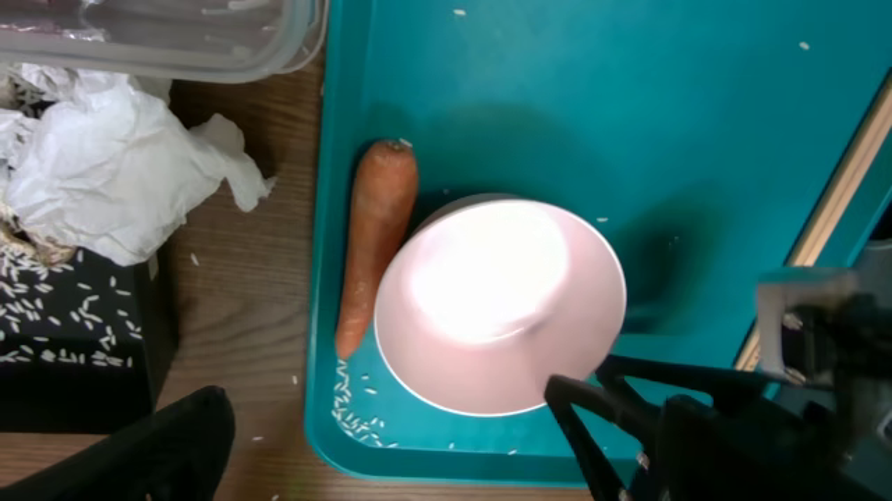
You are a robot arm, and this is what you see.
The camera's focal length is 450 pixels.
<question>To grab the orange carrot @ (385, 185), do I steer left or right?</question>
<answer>Left.</answer>
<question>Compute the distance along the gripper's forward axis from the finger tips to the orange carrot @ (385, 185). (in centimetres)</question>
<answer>12.4 centimetres.</answer>
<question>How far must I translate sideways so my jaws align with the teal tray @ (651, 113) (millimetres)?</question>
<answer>103 millimetres to the right.</answer>
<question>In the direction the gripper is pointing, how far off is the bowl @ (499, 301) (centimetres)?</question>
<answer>14.8 centimetres.</answer>
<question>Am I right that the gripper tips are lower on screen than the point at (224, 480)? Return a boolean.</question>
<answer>False.</answer>
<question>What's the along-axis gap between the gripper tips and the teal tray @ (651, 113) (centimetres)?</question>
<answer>16.2 centimetres.</answer>
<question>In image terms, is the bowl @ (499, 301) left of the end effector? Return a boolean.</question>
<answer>False</answer>
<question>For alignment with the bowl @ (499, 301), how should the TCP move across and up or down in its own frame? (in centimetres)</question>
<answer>3.0 centimetres to the right, then 6.6 centimetres down.</answer>
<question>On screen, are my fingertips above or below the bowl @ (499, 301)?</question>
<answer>Below.</answer>
